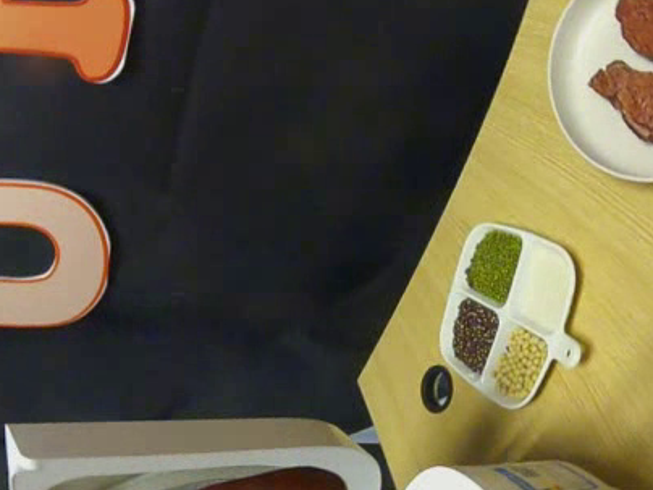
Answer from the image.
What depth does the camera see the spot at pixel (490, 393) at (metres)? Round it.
0.49 m.
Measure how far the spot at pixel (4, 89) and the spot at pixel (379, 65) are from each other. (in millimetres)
430 mm.
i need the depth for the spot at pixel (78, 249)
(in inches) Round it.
26 in.
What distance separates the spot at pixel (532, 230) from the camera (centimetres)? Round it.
49 cm.
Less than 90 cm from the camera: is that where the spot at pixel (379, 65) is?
Yes.
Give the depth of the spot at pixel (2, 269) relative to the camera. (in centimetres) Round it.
64 cm.
